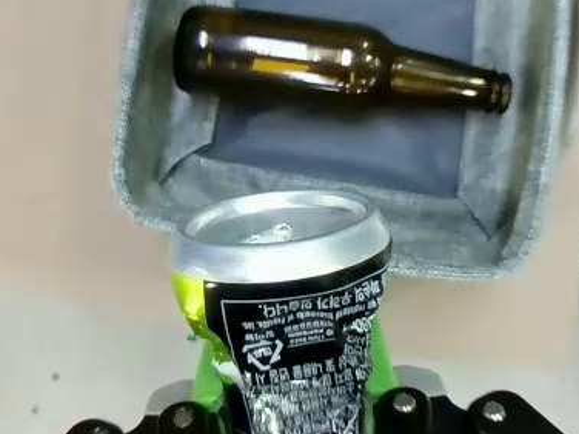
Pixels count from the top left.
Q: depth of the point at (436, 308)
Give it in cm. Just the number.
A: 35.3
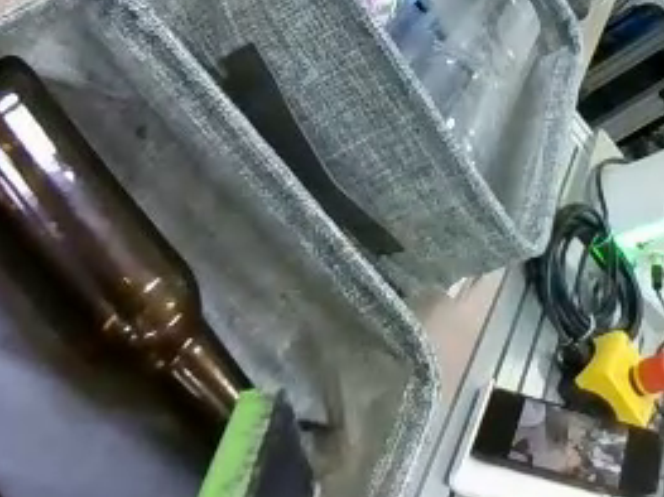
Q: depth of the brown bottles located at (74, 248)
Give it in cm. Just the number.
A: 31.0
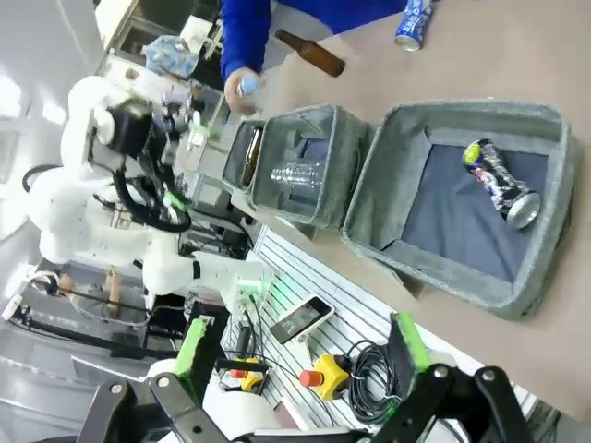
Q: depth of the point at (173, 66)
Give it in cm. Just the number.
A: 375.4
